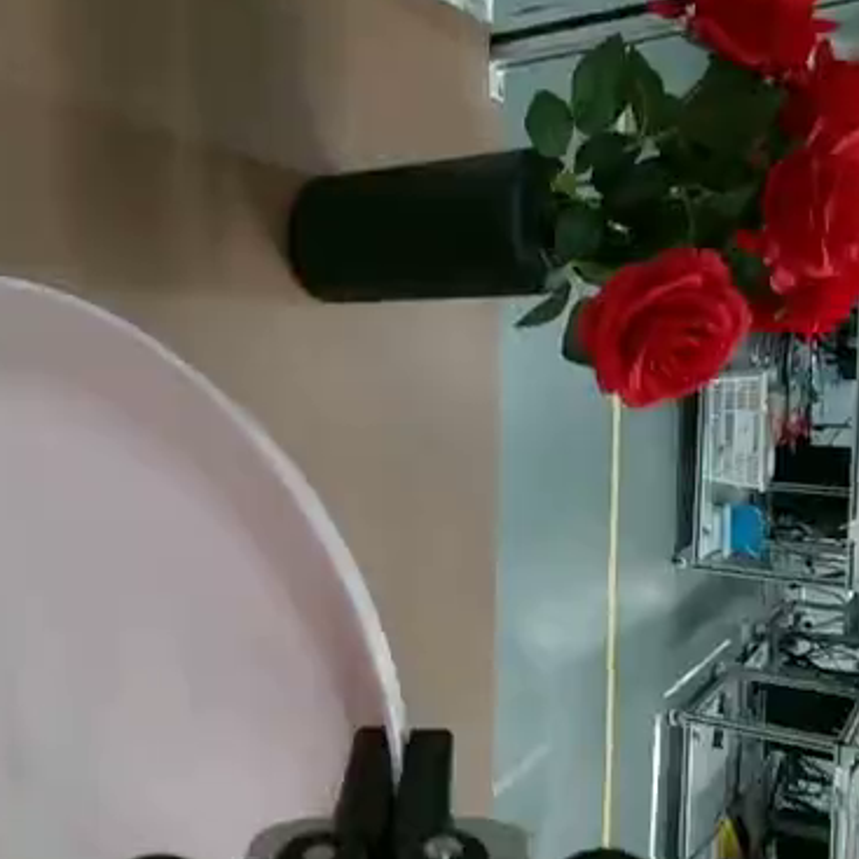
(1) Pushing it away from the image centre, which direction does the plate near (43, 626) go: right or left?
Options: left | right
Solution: left
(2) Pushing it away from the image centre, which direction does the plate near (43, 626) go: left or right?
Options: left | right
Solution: left
